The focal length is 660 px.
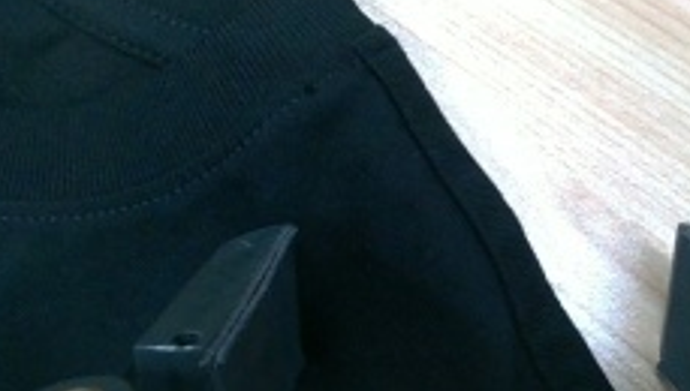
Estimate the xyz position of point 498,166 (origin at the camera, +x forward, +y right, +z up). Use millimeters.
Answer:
(114, 27, 5)

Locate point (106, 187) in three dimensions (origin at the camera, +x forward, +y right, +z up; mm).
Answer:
(100, -34, 1)

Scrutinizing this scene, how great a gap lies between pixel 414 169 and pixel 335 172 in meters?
0.011

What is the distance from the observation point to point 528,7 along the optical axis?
122 millimetres

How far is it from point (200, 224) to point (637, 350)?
7.2 cm

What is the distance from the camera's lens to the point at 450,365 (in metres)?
0.086

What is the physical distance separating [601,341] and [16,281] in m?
0.088

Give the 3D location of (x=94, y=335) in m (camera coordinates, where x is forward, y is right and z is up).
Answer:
(0.094, -0.034, -0.019)

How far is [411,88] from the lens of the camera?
98mm

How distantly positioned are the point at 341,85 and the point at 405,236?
0.024 metres

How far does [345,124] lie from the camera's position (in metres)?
0.097

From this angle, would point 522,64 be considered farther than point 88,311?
Yes

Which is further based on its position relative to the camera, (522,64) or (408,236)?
(522,64)

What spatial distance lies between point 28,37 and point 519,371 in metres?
0.088

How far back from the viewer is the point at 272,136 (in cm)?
9.8

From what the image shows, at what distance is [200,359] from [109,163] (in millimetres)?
46

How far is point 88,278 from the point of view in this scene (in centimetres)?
9.6

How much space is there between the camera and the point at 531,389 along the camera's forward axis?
0.083m

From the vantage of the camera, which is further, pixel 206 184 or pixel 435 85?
pixel 435 85

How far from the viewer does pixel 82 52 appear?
10.7 centimetres

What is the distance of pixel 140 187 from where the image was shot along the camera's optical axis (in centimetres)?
9.9
